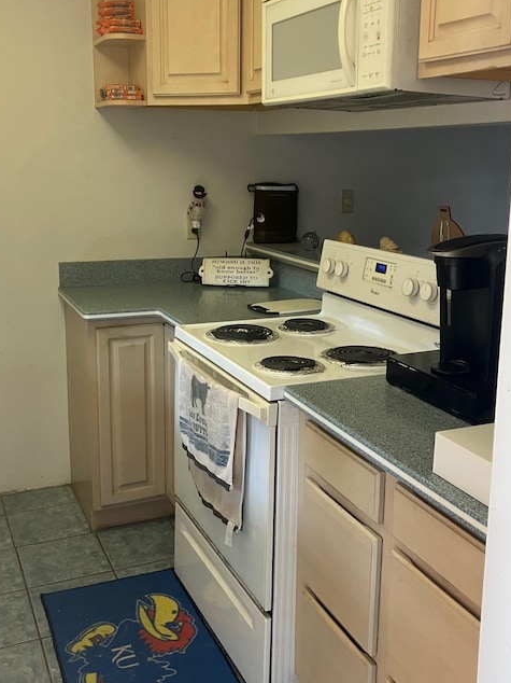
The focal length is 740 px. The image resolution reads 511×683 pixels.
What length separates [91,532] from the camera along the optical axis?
2911mm

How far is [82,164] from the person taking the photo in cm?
305

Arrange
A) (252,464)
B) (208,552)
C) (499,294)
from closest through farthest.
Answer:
(499,294)
(252,464)
(208,552)

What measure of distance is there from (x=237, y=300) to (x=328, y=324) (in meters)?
0.57

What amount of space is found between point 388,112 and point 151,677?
187 cm

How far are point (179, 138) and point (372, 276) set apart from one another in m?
1.31

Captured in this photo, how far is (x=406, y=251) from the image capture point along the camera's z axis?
3549 millimetres

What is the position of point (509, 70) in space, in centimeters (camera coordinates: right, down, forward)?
(63, -67, 180)

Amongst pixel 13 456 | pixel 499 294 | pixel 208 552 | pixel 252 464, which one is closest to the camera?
pixel 499 294

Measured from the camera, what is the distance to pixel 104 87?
2.94 meters

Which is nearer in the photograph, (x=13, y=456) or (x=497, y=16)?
(x=497, y=16)

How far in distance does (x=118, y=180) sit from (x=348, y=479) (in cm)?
198

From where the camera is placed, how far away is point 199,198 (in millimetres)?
3231

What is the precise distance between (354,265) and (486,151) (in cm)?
138

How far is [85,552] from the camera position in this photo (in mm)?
2766

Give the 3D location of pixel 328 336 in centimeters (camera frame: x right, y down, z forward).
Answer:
(23, -2, 230)

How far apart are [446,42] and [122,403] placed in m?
1.74

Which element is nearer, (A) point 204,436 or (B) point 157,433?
(A) point 204,436

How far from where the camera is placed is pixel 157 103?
2.80 m

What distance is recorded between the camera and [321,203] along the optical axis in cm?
343

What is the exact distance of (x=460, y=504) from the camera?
3.90ft

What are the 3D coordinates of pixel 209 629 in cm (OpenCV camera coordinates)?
(-14, 87, 231)
